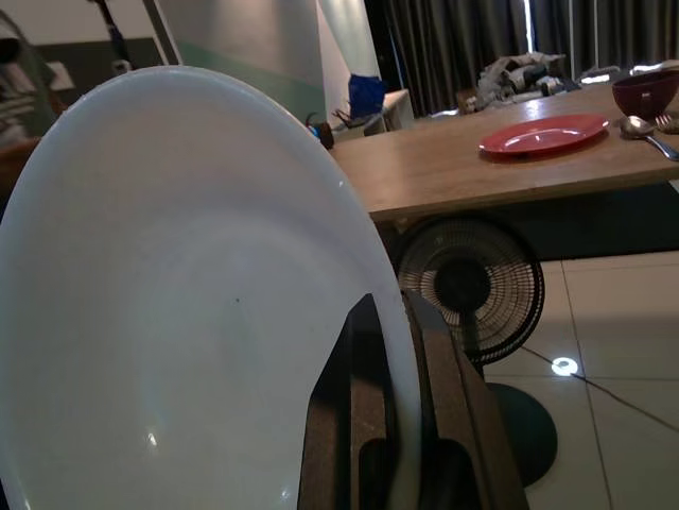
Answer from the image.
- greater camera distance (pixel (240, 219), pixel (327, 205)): Pixel (240, 219)
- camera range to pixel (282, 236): 12 centimetres
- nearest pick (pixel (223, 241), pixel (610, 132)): Pixel (223, 241)
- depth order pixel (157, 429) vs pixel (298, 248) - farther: Pixel (157, 429)
